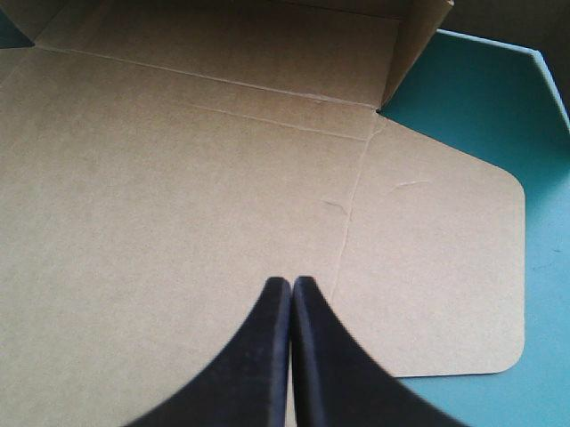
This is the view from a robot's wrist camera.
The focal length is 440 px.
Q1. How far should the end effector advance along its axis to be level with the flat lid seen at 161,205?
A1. 0.147 meters

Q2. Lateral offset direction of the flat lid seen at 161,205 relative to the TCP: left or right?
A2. left

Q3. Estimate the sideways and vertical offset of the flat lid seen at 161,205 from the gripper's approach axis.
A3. left: 0.077 meters, down: 0.029 meters

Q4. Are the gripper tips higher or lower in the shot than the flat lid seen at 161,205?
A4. lower

